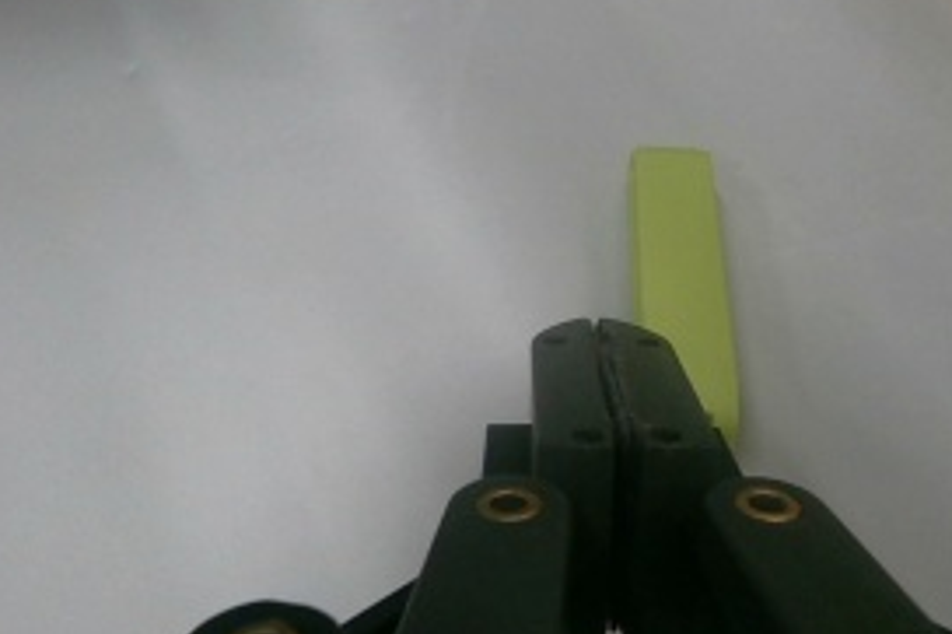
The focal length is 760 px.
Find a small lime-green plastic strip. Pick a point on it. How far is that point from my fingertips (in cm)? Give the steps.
Where the fingertips would meet: at (594, 411), depth: about 11.2 cm
Small lime-green plastic strip: at (680, 292), depth: about 11.5 cm
Ahead = object depth - fingertip depth = 11.5 - 11.2 = 0.3 cm
Right of the fingertips: about 1.3 cm
Down from the fingertips: about -1.8 cm
Distance = sqrt(ahead^2 + right^2 + down^2) = sqrt(0.3^2 + 1.3^2 + (-1.8)^2) = 2.2 cm
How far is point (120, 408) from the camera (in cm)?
11.3
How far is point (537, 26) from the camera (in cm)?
15.8
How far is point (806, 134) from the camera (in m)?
0.146
